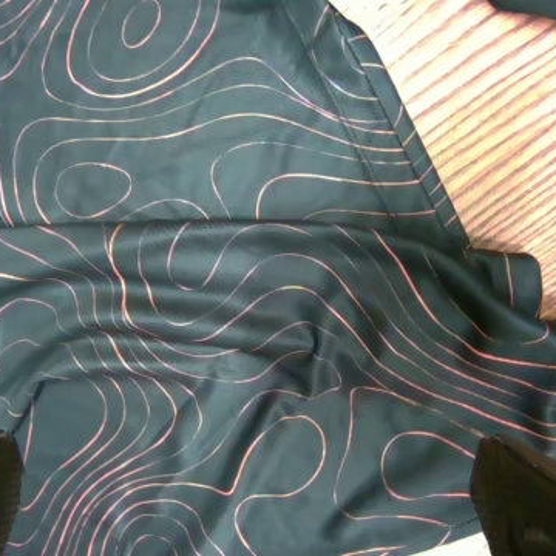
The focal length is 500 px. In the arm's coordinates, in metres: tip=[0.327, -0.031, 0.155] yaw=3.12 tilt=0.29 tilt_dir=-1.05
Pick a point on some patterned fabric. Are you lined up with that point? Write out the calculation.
Patterned fabric: pixel (149, 271)
Where the gripper would land: (295, 287)
Error right in the picture ~ -0.078 m
Error up in the picture ~ 0.005 m
Picture right, in the arm's axes = (cos(yaw), sin(yaw)) = (cos(3.12), sin(3.12)) = (-1.000, 0.022)
Picture up, in the arm's axes = (-sin(yaw), cos(yaw)) = (-0.022, -1.000)
Move = error right * picture right + error up * picture up = -0.078 * (-1.000, 0.022) + 0.005 * (-0.022, -1.000) = (0.078, -0.007) m
Target = tip + move = (0.327, -0.031) + (0.078, -0.007) = (0.405, -0.038) m
Length of the move = sqrt(0.078**2 + (-0.007)**2) = 0.078 m
Lined up (within 0.02 m)? 0.078 >= 0.02, so no
